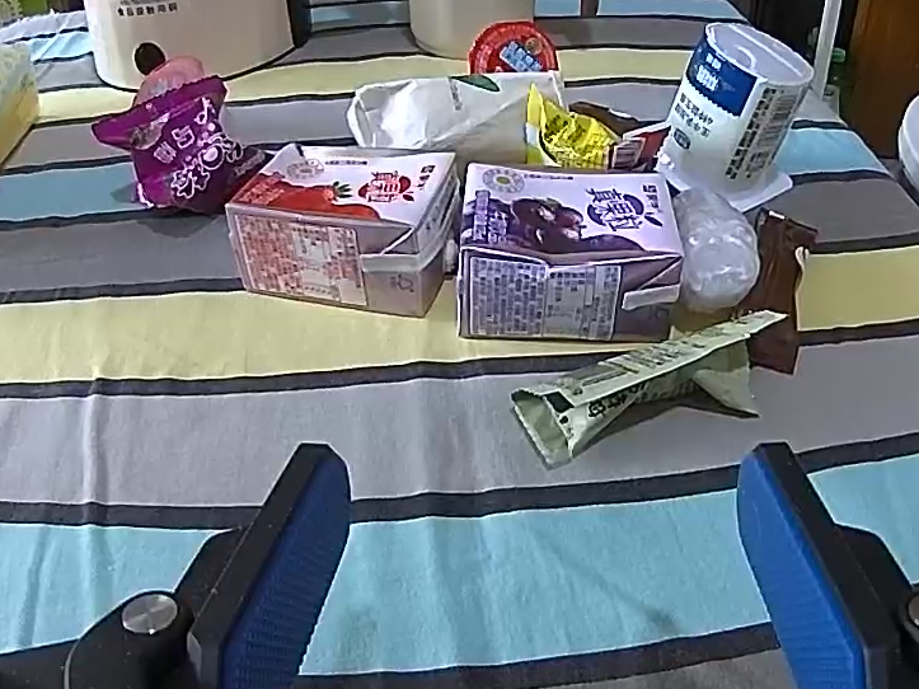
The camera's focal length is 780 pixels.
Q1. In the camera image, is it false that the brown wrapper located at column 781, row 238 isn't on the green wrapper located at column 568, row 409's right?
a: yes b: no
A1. a

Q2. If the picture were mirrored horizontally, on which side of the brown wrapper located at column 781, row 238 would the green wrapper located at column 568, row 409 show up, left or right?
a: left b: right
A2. b

